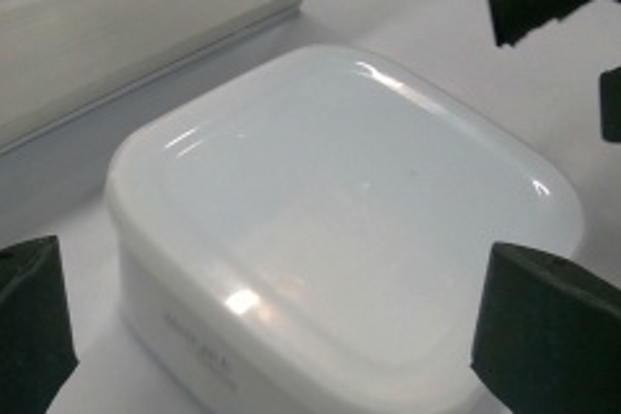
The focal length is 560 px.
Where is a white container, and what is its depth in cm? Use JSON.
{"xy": [316, 195], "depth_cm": 15.9}
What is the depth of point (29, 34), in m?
0.256
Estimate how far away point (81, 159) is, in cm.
23.8
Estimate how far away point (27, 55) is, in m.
0.246
